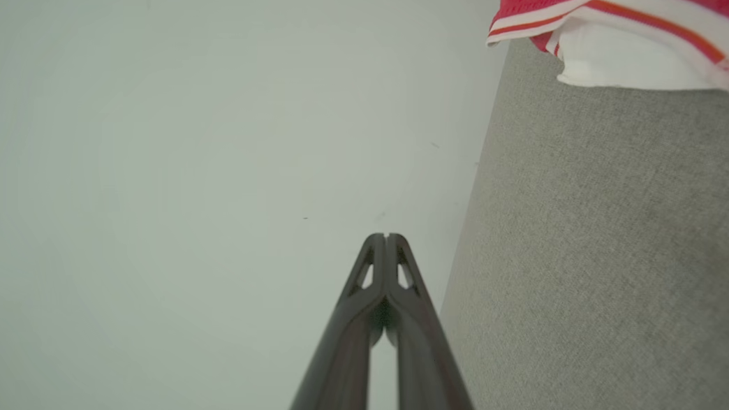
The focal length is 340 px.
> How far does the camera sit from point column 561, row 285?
20.6 centimetres
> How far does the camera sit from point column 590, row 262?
18.2 centimetres
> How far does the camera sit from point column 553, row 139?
23.3 centimetres
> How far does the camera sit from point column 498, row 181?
33.1 centimetres
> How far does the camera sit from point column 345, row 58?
60.7 centimetres
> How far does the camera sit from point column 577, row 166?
20.2 centimetres
